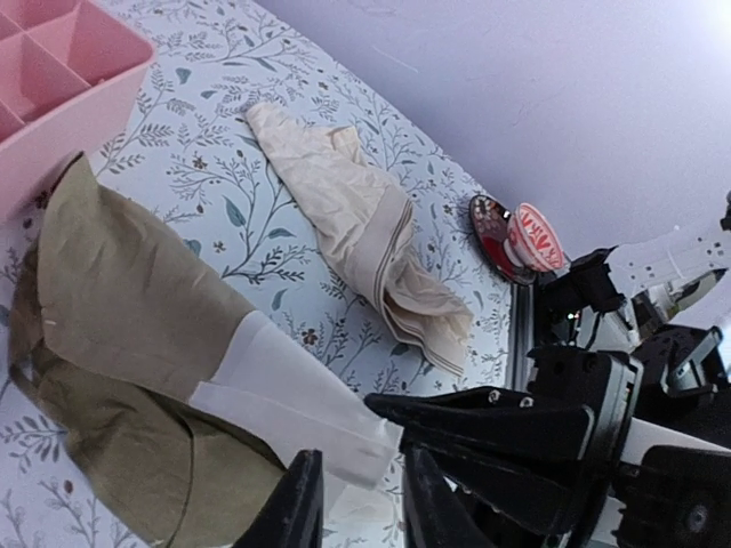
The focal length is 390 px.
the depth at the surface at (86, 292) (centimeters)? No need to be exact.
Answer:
Approx. 19cm
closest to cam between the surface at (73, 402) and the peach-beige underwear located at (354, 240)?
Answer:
The surface at (73, 402)
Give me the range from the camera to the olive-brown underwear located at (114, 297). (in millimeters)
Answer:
Approx. 192mm
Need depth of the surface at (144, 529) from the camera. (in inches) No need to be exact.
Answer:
Approx. 7in
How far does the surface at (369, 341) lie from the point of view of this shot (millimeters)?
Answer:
Approx. 342mm
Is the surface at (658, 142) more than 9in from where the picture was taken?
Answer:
Yes
